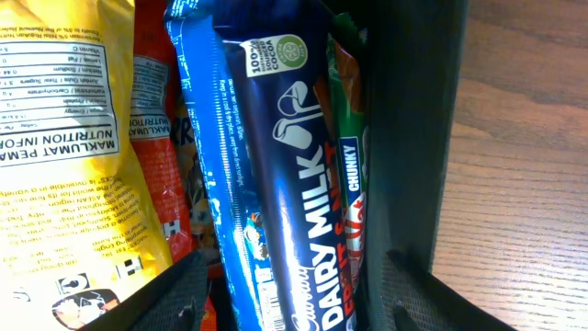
[request] To bring the yellow packet at (84, 251) to the blue packet at (207, 82), is the motion to the right or to the left in the image?
A. right B. left
[reply] A
[request] On screen, must the blue packet at (207, 82) move down or up to reach the yellow packet at (84, 251)?
A. up B. down
[reply] B
